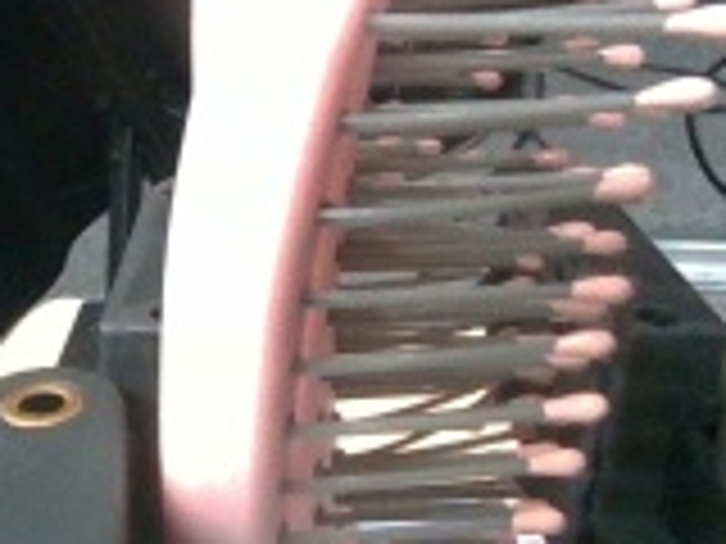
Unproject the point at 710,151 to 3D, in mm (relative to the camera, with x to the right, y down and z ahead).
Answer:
(477, -169, 1407)

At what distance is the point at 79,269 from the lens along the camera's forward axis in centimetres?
152.8

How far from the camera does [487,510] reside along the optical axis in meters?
0.083

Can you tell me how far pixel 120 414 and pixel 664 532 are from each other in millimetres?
46

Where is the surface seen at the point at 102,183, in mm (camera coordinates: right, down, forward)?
(-424, -144, 1565)

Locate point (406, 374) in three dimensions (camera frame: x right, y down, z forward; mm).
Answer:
(3, 8, 76)

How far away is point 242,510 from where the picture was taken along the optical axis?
72 millimetres

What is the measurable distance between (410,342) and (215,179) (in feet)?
0.074

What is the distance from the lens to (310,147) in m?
0.066

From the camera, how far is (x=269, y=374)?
6.9cm

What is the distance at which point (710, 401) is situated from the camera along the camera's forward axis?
81 millimetres

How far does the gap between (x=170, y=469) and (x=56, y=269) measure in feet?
4.953

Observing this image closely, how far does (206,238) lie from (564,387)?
33mm

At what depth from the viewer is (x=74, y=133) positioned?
1502 millimetres

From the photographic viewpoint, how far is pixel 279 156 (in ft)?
0.217

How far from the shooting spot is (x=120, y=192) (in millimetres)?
1500
